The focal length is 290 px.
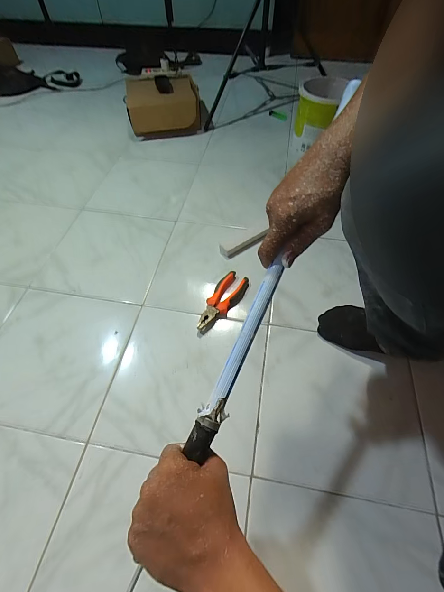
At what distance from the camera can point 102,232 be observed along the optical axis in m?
0.82

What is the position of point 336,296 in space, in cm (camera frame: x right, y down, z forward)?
(28.3, 0.1, 70.9)

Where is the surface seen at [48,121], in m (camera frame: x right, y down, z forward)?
(-0.731, -0.733, 1.222)

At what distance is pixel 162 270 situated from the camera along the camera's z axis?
2.444 feet

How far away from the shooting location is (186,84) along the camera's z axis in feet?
4.24

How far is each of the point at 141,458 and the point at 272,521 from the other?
0.25m

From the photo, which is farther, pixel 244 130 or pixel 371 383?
pixel 244 130

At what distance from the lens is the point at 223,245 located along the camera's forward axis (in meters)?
0.79

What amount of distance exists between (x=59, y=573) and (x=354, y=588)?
446 millimetres

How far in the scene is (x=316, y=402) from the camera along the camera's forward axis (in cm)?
56.5

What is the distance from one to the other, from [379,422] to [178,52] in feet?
6.83

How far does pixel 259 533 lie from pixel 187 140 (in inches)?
48.65

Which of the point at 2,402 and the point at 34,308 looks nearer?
the point at 2,402

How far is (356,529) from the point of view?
459mm

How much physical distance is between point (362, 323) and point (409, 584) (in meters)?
0.42

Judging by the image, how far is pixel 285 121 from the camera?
1.30 metres

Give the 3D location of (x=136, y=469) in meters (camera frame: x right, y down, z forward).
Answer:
(-0.152, 0.309, 0.508)

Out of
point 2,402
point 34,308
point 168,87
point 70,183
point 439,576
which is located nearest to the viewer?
point 439,576

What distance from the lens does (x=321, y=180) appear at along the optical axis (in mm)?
322

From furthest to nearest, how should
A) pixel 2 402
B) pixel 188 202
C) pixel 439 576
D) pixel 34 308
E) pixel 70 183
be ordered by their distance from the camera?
pixel 70 183
pixel 188 202
pixel 34 308
pixel 2 402
pixel 439 576

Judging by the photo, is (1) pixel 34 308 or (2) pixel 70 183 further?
(2) pixel 70 183

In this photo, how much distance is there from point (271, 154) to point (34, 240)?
2.954 feet

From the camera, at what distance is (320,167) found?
326 mm
